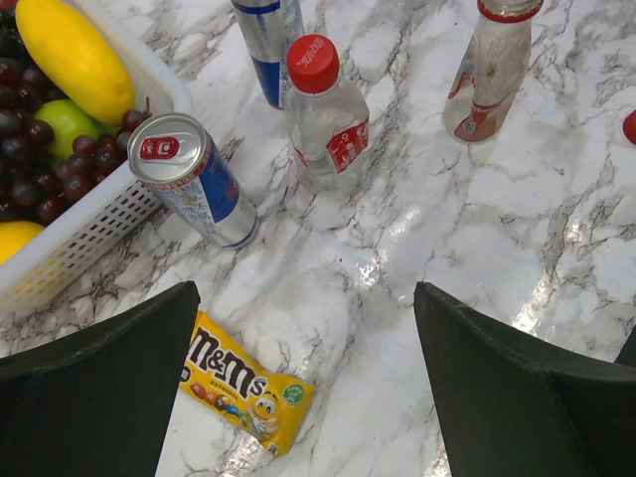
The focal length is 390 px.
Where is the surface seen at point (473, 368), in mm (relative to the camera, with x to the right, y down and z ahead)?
(37, 30, 94)

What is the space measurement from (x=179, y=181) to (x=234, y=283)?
0.14 metres

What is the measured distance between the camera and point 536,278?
1.056 feet

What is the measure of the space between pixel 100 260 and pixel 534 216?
1.309 feet

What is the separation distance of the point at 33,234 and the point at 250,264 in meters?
0.18

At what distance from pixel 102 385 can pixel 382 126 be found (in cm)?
34.7

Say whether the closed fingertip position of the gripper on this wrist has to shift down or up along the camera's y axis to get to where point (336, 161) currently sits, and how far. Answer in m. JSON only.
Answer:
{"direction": "up", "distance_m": 0.079}

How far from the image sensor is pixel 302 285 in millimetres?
340

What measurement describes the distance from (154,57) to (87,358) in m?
0.29

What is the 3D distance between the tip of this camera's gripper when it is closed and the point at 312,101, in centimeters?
14.4

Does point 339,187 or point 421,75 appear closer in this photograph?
point 339,187

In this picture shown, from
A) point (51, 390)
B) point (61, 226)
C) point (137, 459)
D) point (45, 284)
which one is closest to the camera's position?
point (51, 390)

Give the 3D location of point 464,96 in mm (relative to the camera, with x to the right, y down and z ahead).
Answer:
(121, -123, 325)

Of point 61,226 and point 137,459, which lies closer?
point 137,459

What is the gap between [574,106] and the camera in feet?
1.21

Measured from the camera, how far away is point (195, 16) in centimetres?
45.7

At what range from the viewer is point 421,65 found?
0.40 meters

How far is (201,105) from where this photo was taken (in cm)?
41.4

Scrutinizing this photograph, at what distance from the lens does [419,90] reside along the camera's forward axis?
392 mm

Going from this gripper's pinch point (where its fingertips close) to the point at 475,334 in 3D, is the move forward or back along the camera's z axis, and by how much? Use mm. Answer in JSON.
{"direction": "back", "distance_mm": 56}

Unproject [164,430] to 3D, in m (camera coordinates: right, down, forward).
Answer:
(-0.049, 0.059, 0.121)

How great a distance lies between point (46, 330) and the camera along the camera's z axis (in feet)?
1.15

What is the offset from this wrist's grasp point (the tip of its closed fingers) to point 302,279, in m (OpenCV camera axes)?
(-0.010, 0.013, 0.193)

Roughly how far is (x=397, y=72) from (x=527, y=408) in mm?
394

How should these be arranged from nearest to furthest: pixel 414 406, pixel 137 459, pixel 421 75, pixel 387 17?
pixel 137 459 → pixel 414 406 → pixel 421 75 → pixel 387 17

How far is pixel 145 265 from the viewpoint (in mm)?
361

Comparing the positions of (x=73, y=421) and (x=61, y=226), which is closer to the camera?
(x=73, y=421)
